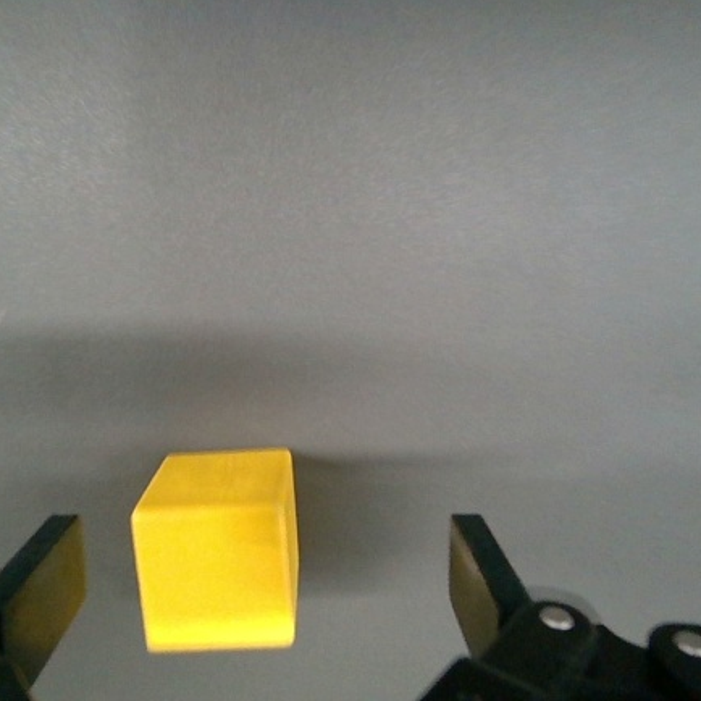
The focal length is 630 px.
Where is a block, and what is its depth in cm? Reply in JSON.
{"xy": [215, 546], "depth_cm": 18.9}
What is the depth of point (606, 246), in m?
0.228
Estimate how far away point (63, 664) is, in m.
0.254
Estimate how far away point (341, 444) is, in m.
0.239
